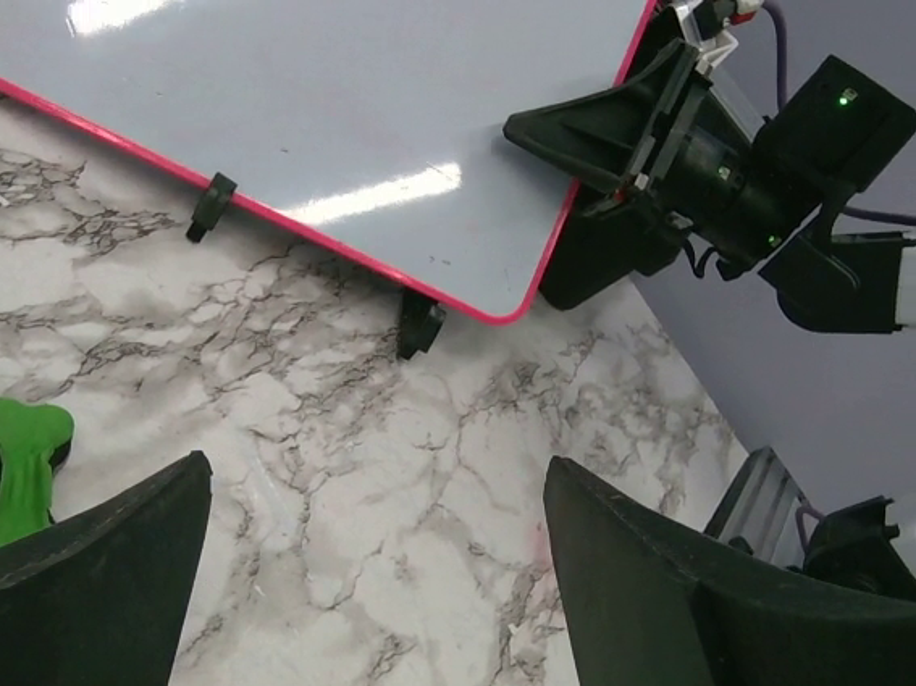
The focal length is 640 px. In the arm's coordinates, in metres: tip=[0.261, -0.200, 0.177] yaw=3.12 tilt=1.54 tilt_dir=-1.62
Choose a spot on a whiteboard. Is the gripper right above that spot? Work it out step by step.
Whiteboard: pixel (352, 113)
Going straight down, the gripper lands at: (152, 641)
Error right in the image ≈ 0.019 m
Error up in the image ≈ 0.284 m
Image right, in the arm's axes = (cos(yaw), sin(yaw)) = (cos(3.12), sin(3.12)) = (-1.000, 0.022)
Image up, in the arm's axes = (-sin(yaw), cos(yaw)) = (-0.022, -1.000)
Move = error right × image right + error up × image up = 0.019 × (-1.000, 0.022) + 0.284 × (-0.022, -1.000) = (-0.025, -0.284) m
New position = tip + move = (0.261, -0.200) + (-0.025, -0.284) = (0.236, -0.484) m
Length of the move = √((-0.025)² + (-0.284)²) = 0.285 m
Lined up (within 0.02 m)? 0.285 ≥ 0.02, so no
